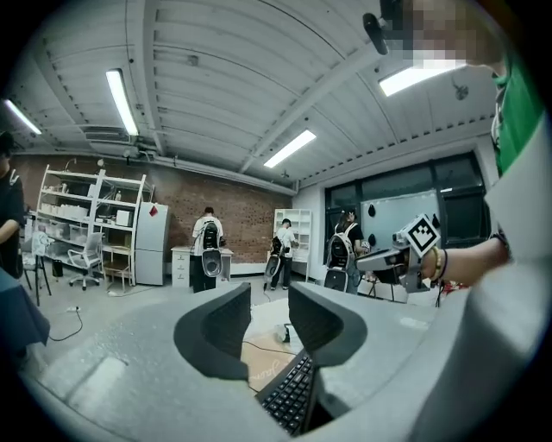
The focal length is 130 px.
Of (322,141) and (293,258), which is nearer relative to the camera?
(322,141)

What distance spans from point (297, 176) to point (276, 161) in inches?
58.27

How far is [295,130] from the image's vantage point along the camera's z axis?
195.6 cm

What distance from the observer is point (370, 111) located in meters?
1.286

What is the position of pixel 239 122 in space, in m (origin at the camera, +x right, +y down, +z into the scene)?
(-0.541, -1.561, 1.804)

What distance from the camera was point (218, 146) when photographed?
2.422 metres

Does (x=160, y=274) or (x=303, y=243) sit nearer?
(x=160, y=274)

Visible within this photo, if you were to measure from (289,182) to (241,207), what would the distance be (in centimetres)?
177.4

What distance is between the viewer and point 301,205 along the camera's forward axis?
3.938 metres

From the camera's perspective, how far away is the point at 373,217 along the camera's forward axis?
2474mm

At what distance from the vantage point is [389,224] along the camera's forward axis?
2.162 m

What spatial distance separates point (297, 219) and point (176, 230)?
116.49 inches

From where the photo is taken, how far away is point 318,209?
338.4cm

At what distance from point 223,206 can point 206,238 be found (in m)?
1.370

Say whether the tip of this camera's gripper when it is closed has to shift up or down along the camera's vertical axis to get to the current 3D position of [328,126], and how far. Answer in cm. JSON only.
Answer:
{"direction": "up", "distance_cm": 153.6}

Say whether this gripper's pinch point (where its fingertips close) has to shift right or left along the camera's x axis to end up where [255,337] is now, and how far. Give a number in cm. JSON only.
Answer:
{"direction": "left", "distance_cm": 7.4}

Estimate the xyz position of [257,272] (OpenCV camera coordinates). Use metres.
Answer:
(-0.422, 1.491, 3.429)

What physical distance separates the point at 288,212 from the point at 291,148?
188.2cm

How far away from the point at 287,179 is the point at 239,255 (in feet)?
8.661

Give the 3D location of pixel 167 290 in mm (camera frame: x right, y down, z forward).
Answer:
(-1847, 1273, 1755)

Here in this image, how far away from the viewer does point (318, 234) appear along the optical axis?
3286 mm

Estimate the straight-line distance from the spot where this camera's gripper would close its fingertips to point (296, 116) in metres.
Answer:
1.962

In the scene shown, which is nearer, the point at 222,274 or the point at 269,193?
the point at 222,274

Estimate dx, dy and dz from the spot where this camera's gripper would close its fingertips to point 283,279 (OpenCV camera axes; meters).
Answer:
(0.215, 1.241, 2.504)

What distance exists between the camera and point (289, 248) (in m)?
2.640

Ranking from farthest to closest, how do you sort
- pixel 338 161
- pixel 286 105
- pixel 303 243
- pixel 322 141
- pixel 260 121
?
pixel 303 243 > pixel 338 161 > pixel 322 141 > pixel 260 121 > pixel 286 105

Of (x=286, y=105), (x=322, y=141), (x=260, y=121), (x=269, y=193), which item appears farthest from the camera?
(x=269, y=193)
